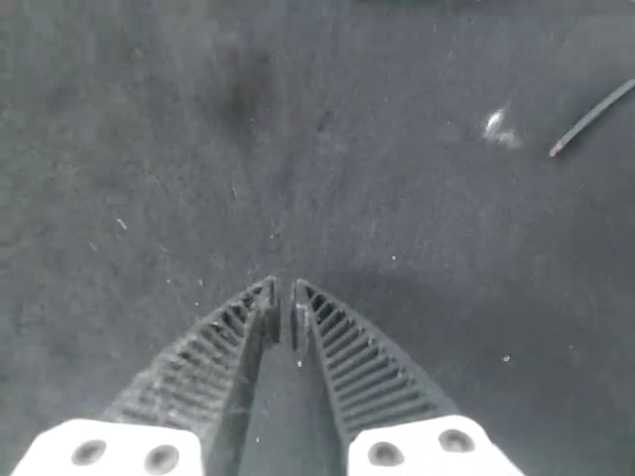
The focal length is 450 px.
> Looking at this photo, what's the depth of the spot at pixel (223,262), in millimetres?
I'd say 142 mm.
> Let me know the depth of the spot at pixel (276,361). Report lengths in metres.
It's 0.134 m away.
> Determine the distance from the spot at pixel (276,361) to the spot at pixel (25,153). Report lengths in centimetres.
Close to 10.6 cm.
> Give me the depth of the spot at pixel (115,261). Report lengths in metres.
Approximately 0.143 m.
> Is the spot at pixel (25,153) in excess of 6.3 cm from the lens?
yep
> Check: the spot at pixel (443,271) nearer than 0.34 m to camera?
yep
